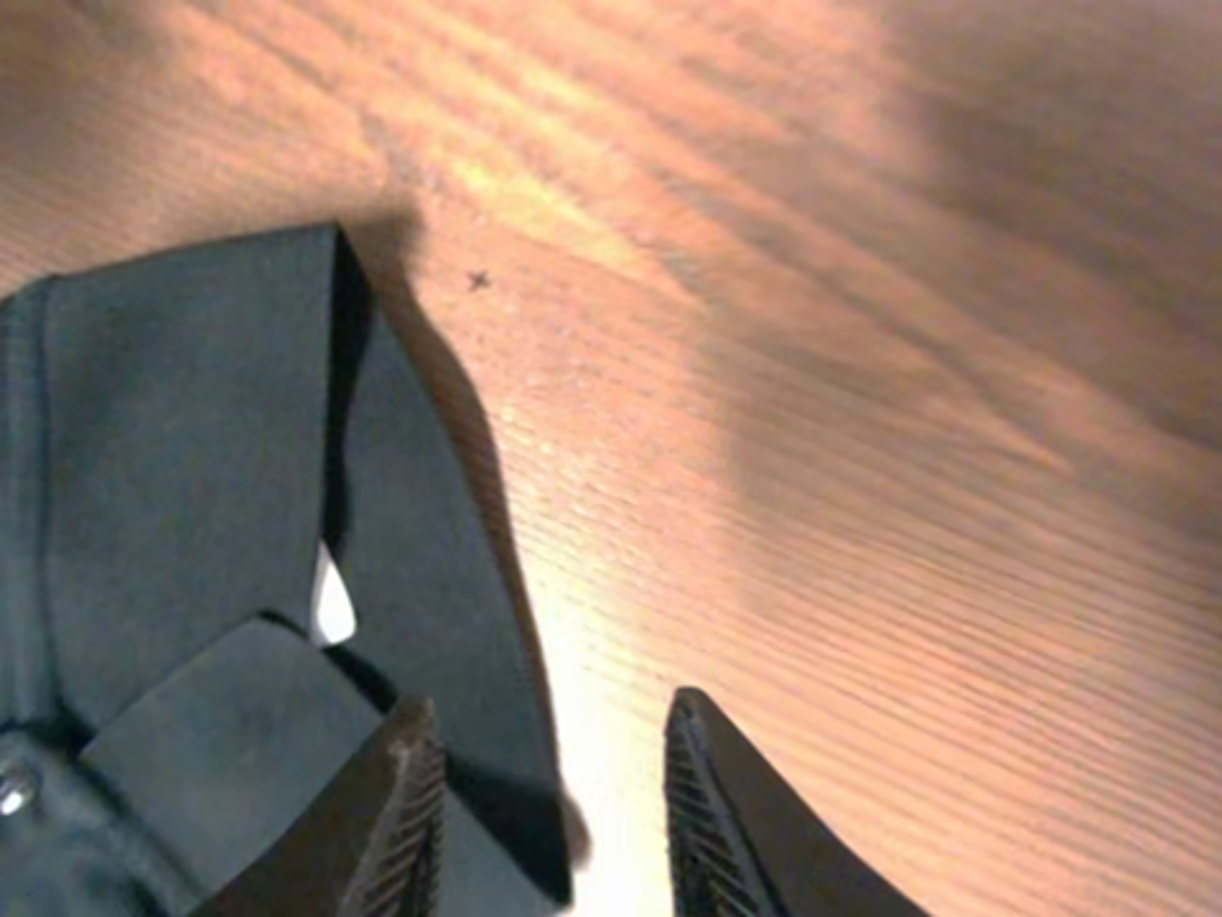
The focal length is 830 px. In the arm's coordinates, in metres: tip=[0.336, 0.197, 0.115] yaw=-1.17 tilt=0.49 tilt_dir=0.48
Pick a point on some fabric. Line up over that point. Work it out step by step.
Fabric: at (31, 536)
Where the gripper would land: (569, 617)
Gap right in the image: about -0.134 m
Gap up in the image: about 0.021 m
Image right, in the arm's axes = (cos(yaw), sin(yaw)) = (cos(-1.17), sin(-1.17)) = (0.390, -0.921)
Image up, in the arm's axes = (-sin(yaw), cos(yaw)) = (0.921, 0.390)
Move = gap right * image right + gap up * image up = -0.134 * (0.390, -0.921) + 0.021 * (0.921, 0.390) = (-0.033, 0.132) m
Target = tip + move = (0.336, 0.197) + (-0.033, 0.132) = (0.303, 0.329) m
Distance to move = sqrt((-0.033)^2 + 0.132^2) = 0.136 m
Lined up before moving (within 0.02 m)? 0.136 >= 0.02, so no
